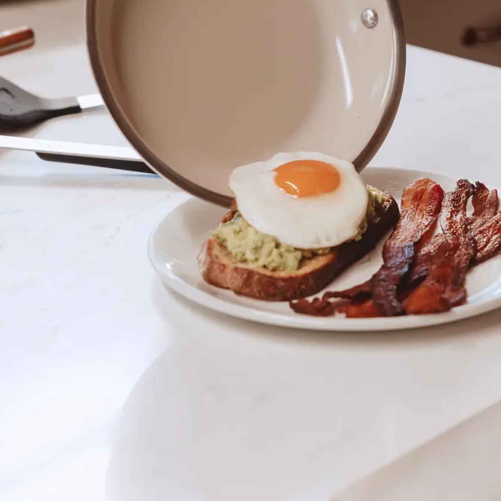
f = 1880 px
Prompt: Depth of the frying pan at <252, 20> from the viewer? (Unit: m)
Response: That's 1.256 m.

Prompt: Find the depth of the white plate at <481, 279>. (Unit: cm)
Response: 110.8 cm from the camera.

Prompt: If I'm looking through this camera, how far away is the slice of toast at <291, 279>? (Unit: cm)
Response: 108.9 cm.

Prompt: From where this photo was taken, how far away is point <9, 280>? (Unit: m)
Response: It's roughly 1.140 m from the lens.

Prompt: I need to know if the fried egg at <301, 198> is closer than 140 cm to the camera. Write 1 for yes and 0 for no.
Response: 1

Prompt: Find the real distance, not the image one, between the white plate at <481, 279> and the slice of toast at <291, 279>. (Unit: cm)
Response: 11.3 cm or so.

